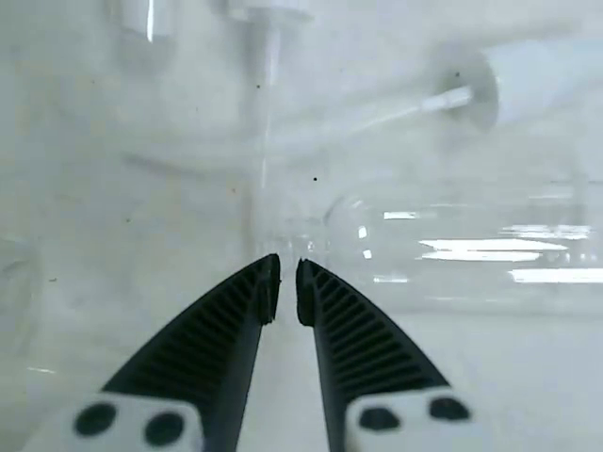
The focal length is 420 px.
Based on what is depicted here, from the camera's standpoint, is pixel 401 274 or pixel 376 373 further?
pixel 401 274

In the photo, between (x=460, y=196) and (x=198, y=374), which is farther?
(x=460, y=196)

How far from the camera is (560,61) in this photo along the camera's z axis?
13.2 cm

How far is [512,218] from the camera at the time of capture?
14.3cm

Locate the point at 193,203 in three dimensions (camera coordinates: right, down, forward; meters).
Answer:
(-0.039, -0.008, 0.143)

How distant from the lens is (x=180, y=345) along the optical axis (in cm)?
9.6

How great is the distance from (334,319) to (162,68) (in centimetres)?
9.2

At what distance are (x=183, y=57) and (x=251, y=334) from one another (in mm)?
85

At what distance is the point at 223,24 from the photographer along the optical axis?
0.127m

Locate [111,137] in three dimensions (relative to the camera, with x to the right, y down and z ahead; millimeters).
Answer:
(-63, -29, 137)

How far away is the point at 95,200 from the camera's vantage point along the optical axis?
143 mm

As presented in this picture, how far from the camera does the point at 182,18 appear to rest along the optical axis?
0.407ft

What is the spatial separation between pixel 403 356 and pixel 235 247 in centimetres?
7.4

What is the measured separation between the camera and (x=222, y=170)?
5.52 inches

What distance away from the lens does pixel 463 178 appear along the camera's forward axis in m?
0.140

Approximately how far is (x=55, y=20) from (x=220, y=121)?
0.056 m

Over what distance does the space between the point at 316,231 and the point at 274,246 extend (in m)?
0.016

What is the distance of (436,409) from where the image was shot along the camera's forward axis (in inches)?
3.00

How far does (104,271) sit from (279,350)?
6.9 cm

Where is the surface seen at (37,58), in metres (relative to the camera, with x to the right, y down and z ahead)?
(-0.083, -0.051, 0.129)
